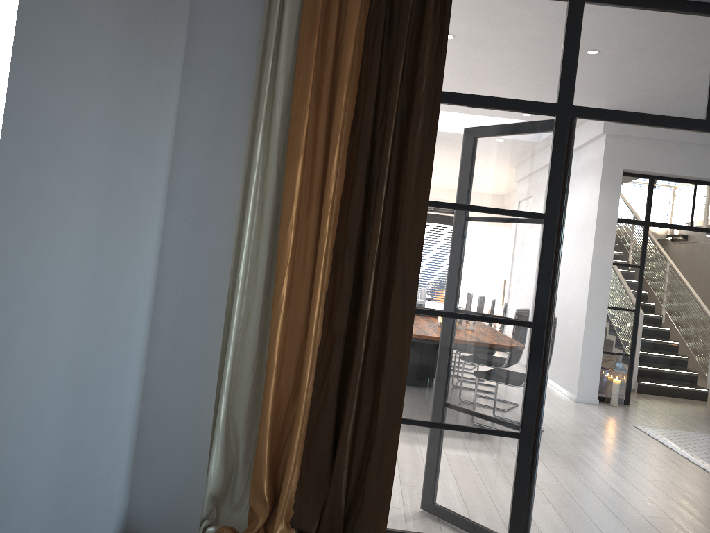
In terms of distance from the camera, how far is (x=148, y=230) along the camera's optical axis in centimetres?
256

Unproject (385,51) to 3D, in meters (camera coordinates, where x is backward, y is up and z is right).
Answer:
(-2.66, 0.86, 0.13)

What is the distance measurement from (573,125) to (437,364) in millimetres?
1292

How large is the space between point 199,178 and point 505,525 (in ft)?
7.01

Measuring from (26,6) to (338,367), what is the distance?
1692mm

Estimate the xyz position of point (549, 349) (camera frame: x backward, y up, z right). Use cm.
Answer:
(-288, -46, 91)

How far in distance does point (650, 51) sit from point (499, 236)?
1130 millimetres

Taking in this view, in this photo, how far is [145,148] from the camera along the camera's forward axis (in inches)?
95.5

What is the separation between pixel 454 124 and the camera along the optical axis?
115 inches

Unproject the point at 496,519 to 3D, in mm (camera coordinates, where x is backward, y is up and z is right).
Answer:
(-2884, -1261, 662)

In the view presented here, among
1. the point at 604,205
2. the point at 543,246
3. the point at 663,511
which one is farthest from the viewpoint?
the point at 604,205

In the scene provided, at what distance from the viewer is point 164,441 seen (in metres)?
2.71

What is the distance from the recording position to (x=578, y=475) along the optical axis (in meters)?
4.29

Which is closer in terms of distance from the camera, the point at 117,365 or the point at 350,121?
the point at 117,365

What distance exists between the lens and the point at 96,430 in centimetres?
227

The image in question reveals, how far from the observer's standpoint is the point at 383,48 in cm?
266

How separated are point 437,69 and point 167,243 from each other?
4.57 ft

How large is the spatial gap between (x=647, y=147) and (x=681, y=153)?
0.39m

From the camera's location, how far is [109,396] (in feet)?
7.74

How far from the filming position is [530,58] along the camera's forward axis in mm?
2923

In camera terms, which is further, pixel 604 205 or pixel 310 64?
pixel 604 205

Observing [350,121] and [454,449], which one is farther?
[454,449]

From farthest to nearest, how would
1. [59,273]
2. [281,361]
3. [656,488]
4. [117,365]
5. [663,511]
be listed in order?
[656,488] → [663,511] → [281,361] → [117,365] → [59,273]
